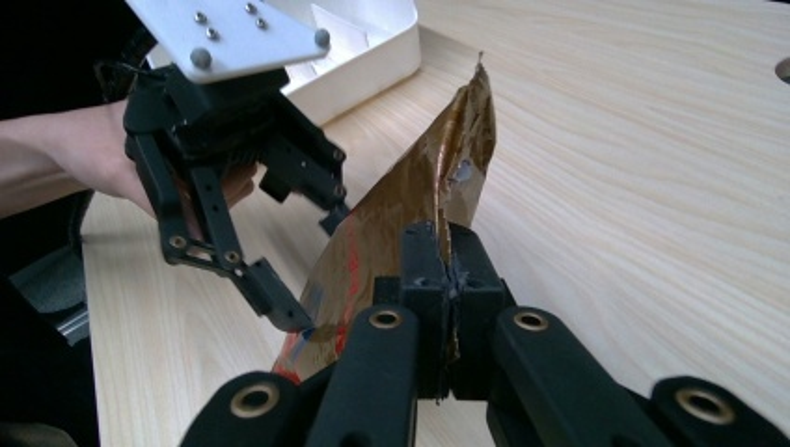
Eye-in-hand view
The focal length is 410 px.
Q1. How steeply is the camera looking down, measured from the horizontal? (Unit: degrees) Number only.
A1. 47

